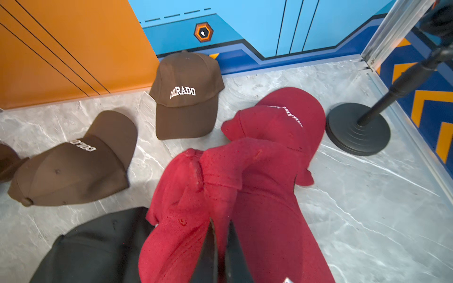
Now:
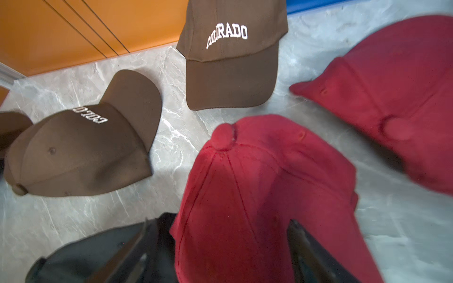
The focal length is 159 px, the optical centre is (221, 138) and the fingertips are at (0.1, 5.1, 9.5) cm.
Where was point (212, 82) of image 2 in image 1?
[173, 121]
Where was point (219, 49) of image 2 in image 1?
[178, 100]
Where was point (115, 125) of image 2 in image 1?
[102, 152]
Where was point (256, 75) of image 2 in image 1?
[202, 116]
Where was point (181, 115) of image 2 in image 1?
[151, 143]
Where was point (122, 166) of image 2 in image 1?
[106, 181]
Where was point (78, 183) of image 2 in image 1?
[74, 194]
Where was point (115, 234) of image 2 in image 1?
[110, 216]
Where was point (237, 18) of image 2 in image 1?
[188, 84]
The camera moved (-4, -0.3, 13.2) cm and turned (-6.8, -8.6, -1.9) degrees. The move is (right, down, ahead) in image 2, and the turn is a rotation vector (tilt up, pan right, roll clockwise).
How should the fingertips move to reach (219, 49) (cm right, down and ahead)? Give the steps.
Match in image 1: (178, 100)
Lens distortion: small
With the camera's turn undone = (178, 100) rotated by (6.8, 8.6, 1.9) degrees = (203, 80)
Disparity in y = 80 − 49 = 31 px
Pixels from centre = 80 − 138 = -58 px
Depth = (focal length × move down − pixels from centre × move ahead) ÷ disparity = (159 × (-0.3) − (-58) × 13.2) ÷ 31 = (-47.7 − (-765.6)) ÷ 31 = 717.9 ÷ 31 = 23.2 cm
Right of the camera ≈ -0.3 cm
Down from the camera ≈ -12.1 cm
From the fingertips = (right, down, depth) − fingertips = (-0.3, -12.1, 23.2) − (0.1, 5.1, 9.5) = (-0.4, -17.2, 13.7) cm
Is that point where the fingertips would close? no
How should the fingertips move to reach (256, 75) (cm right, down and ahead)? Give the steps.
Match in image 1: (202, 116)
Lens distortion: small
With the camera's turn undone = (202, 116) rotated by (6.8, 8.6, 1.9) degrees = (227, 96)
Disparity in x = 227 − 256 = -29 px
Pixels from centre = 227 − 221 = 6 px
Depth = (focal length × move right − pixels from centre × move ahead) ÷ disparity = (159 × (-4) − 6 × 13.2) ÷ (-29) = (-636 − 79.2) ÷ (-29) = -715.2 ÷ (-29) = 24.7 cm
Right of the camera ≈ 5.4 cm
Down from the camera ≈ -9.1 cm
From the fingertips = (right, down, depth) − fingertips = (5.4, -9.1, 24.7) − (0.1, 5.1, 9.5) = (5.3, -14.2, 15.2) cm
Is that point where the fingertips would close? no
